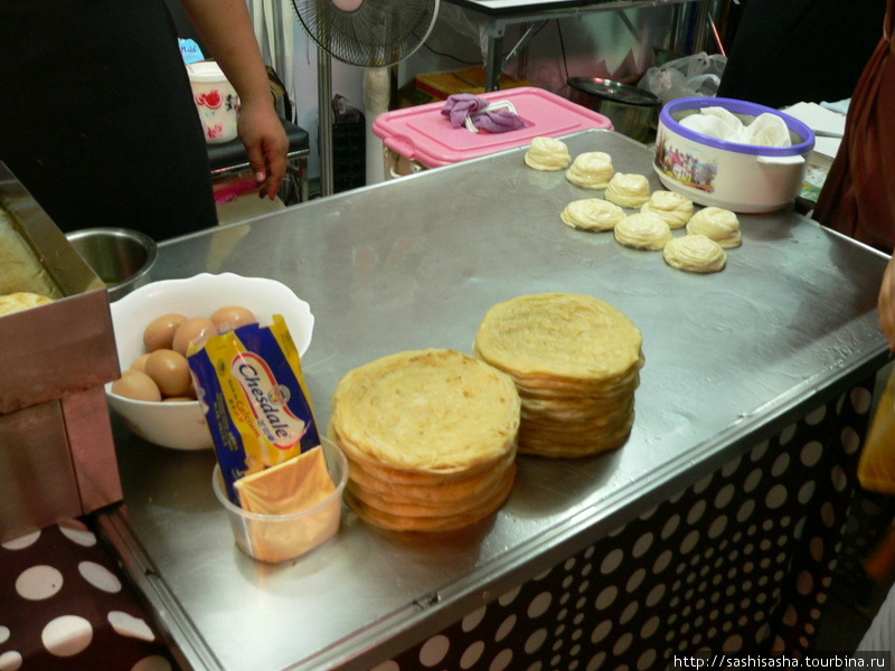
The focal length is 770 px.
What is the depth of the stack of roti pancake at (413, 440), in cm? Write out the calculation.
Opposite edges: (331, 433), (518, 433)
True size ≈ 20.5 cm
Size in pixels = 518 - 331 = 187 px
Depth = focal length * true size / size in pixels = 770 * 20.5 / 187 = 84.4 cm
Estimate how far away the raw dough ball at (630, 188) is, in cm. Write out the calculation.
Opposite edges: (604, 191), (651, 191)
True size ≈ 9.8 cm
Size in pixels = 651 - 604 = 47 px
Depth = focal length * true size / size in pixels = 770 * 9.8 / 47 = 160.6 cm
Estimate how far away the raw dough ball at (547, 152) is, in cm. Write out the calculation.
Opposite edges: (524, 157), (571, 157)
True size ≈ 10.6 cm
Size in pixels = 571 - 524 = 47 px
Depth = focal length * true size / size in pixels = 770 * 10.6 / 47 = 173.7 cm
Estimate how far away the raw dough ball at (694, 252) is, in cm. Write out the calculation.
Opposite edges: (662, 254), (727, 254)
True size ≈ 11.7 cm
Size in pixels = 727 - 662 = 65 px
Depth = focal length * true size / size in pixels = 770 * 11.7 / 65 = 138.6 cm
